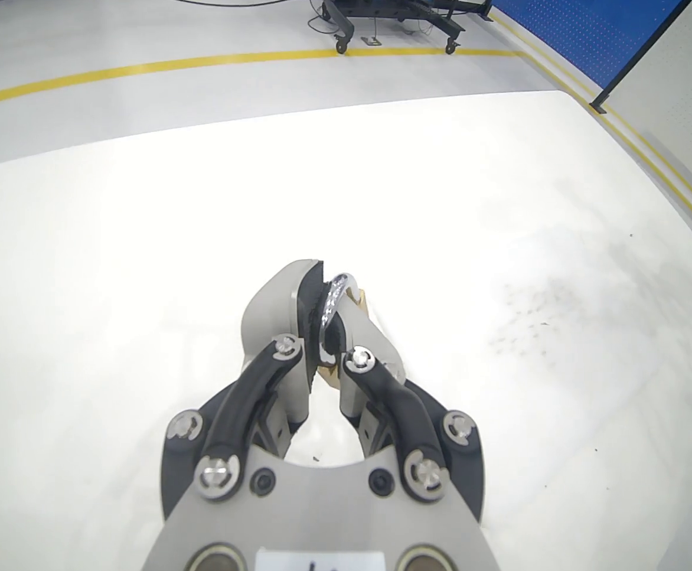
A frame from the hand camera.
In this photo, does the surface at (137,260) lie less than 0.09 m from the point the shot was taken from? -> Nope.
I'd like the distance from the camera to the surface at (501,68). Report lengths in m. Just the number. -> 2.36
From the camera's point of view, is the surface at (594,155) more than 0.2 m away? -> Yep.
